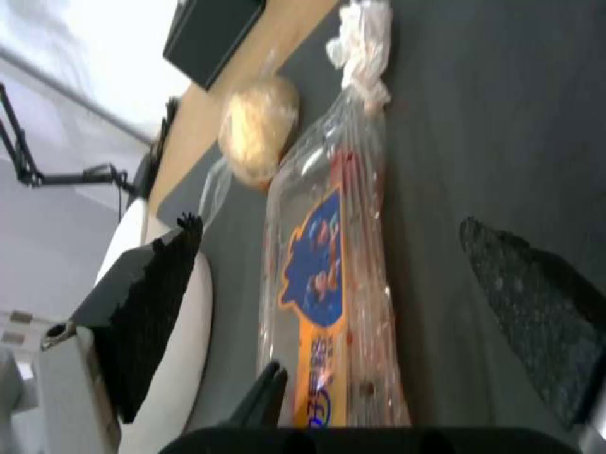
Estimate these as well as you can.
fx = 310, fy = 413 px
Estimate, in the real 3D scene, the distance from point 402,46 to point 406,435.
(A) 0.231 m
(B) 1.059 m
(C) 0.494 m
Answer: A
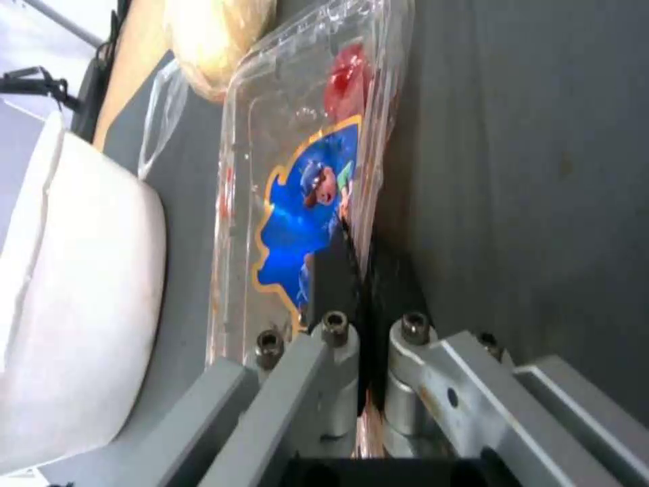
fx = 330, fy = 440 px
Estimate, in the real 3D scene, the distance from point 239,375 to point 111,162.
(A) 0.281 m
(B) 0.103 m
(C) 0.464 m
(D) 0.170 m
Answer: A
